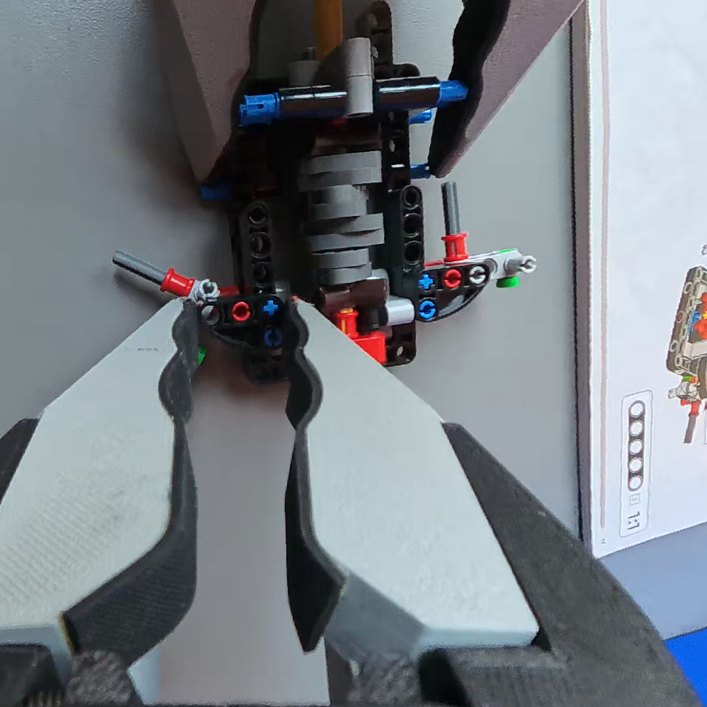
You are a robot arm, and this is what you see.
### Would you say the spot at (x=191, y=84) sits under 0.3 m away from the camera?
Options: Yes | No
Yes

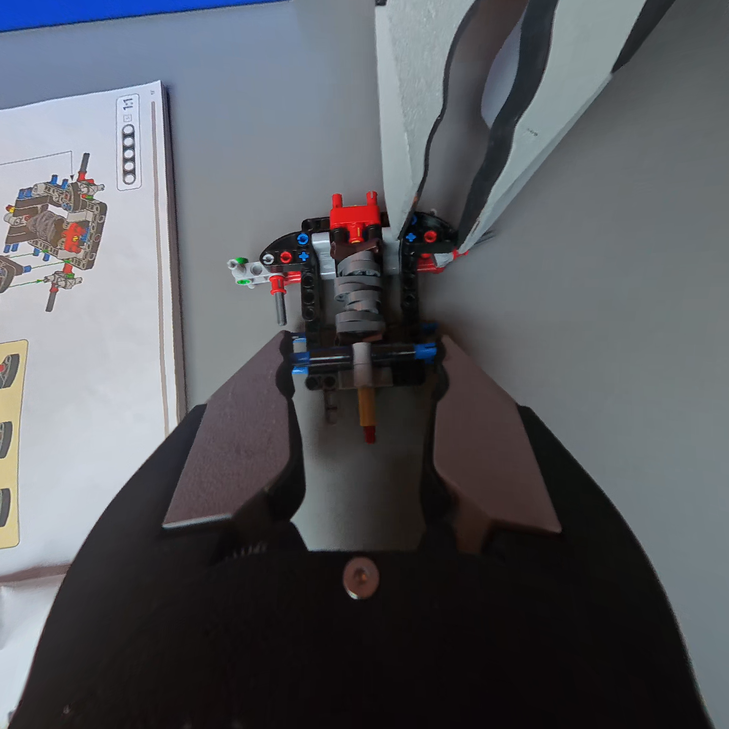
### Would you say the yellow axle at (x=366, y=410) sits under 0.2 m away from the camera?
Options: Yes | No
Yes

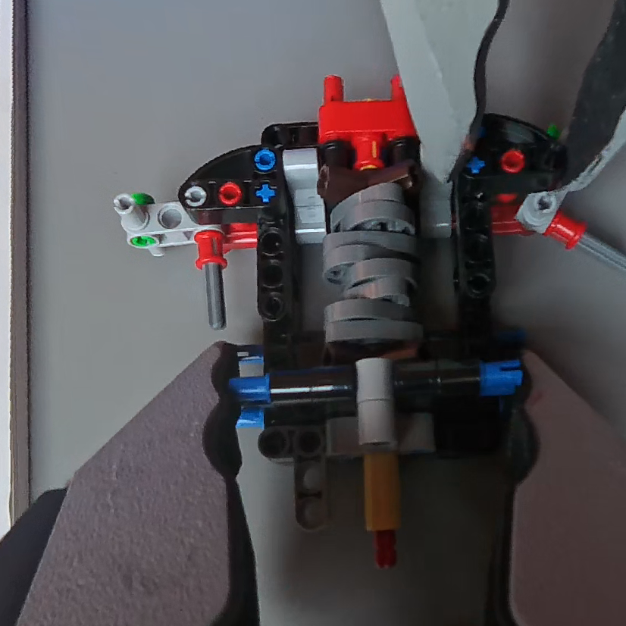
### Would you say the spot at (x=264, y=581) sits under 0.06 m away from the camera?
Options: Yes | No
No

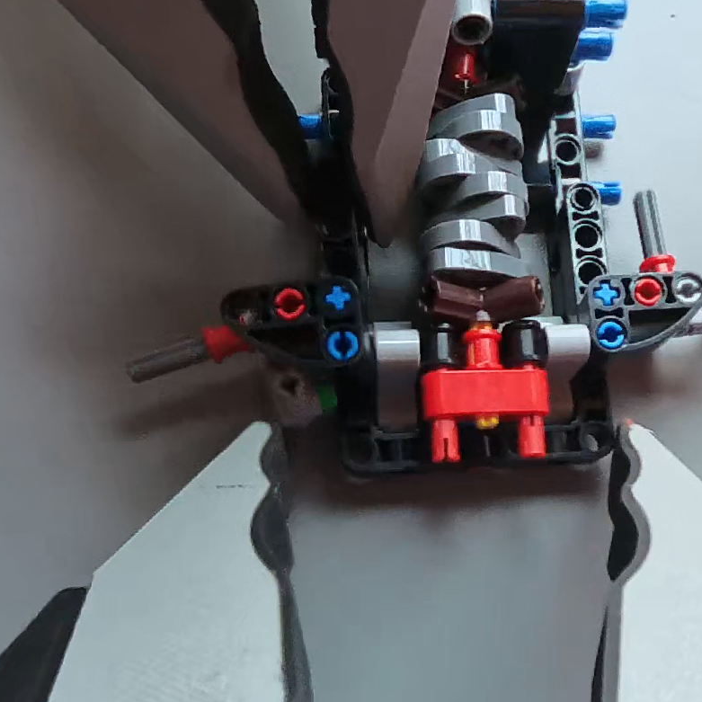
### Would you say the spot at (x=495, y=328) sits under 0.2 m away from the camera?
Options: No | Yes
Yes

